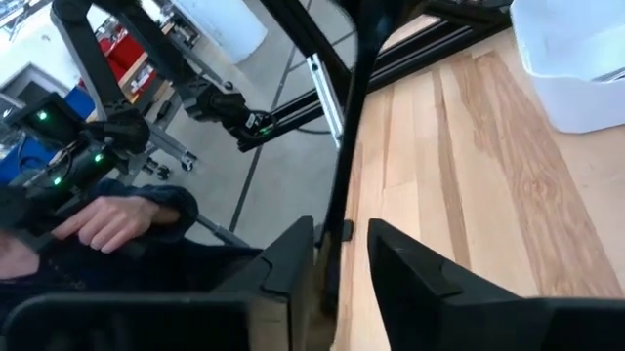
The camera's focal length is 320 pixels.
the point at (249, 156) depth (from camera)	254 centimetres
the point at (504, 58)-to-point at (209, 25) depth gap	311 centimetres
depth at the point at (251, 219)	199 centimetres
the point at (270, 213) depth	190 centimetres
deeper of the point at (288, 136) and the point at (395, 285)	the point at (288, 136)
the point at (288, 136) → the point at (270, 213) length	68 centimetres
the point at (249, 156) / the point at (251, 219) distance	71 centimetres
